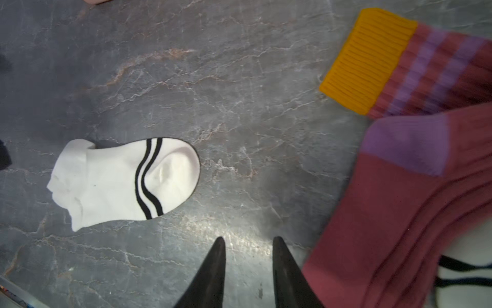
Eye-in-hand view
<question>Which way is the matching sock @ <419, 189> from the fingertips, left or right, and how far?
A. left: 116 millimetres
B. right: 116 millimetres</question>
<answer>B. right: 116 millimetres</answer>
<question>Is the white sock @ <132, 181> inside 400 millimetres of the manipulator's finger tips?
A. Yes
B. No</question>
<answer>A. Yes</answer>
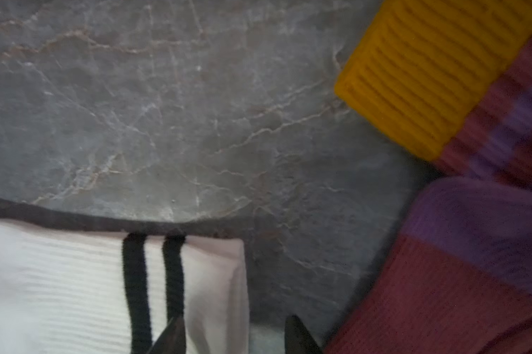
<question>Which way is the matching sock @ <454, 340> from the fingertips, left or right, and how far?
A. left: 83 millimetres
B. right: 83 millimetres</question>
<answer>B. right: 83 millimetres</answer>
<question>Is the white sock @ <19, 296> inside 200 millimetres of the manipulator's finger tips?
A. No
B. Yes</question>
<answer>B. Yes</answer>
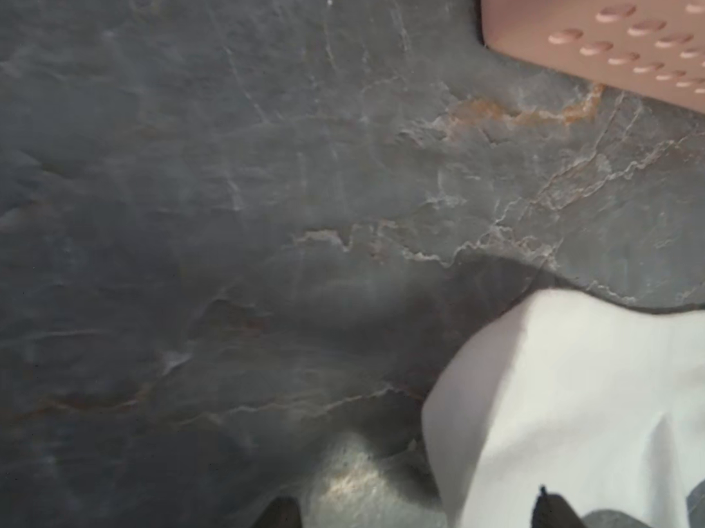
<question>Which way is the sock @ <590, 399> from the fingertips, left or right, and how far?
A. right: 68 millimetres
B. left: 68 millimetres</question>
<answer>A. right: 68 millimetres</answer>
